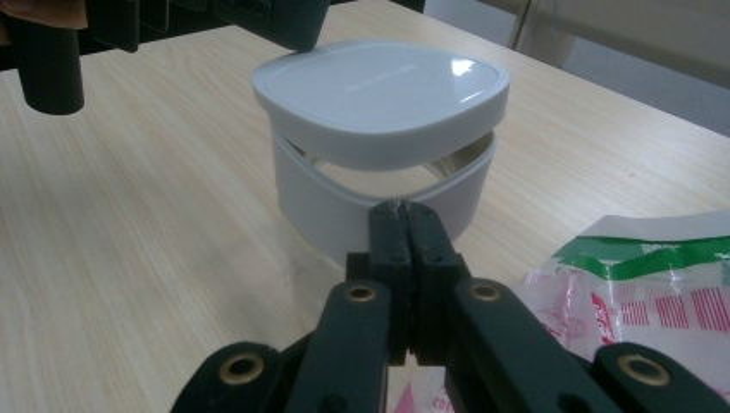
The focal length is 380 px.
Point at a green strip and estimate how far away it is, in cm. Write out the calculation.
Position in the image: (618, 258)
Opposite edges: (642, 241), (642, 276)
Apparent size = 276 − 241 = 35 px
Actual size ≈ 1.6 cm
Distance = focal length × actual size / apparent size = 380 × 1.6 / 35 = 17.4 cm
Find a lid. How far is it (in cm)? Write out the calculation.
Position in the image: (379, 104)
Opposite edges: (262, 105), (505, 105)
Apparent size = 505 − 262 = 243 px
Actual size ≈ 8.8 cm
Distance = focal length × actual size / apparent size = 380 × 8.8 / 243 = 13.8 cm
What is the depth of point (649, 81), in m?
1.848
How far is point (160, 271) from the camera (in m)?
0.210
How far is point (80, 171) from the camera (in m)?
0.266
